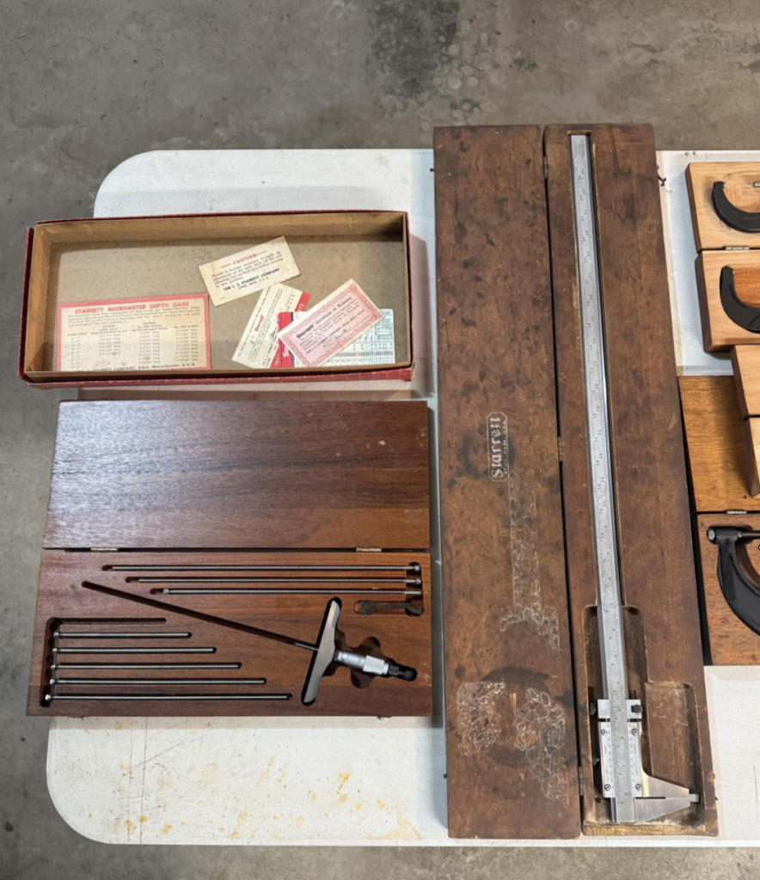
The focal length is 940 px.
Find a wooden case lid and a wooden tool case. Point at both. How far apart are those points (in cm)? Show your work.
Wooden case lid: pixel (240, 474), depth ~ 100.4 cm
Wooden tool case: pixel (551, 484), depth ~ 98.1 cm
Offset in the image plane ~ 33.0 cm
Depth offset = 100.4 - 98.1 = 2.3 cm
Distance = sqrt(offset in the image plane**2 + depth offset**2) = sqrt(33.0**2 + 2.3**2) = 33.1 cm
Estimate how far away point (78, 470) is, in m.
1.009
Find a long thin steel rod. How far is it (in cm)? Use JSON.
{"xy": [264, 567], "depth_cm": 98.7}
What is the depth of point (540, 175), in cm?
104.5
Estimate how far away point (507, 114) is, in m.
1.418
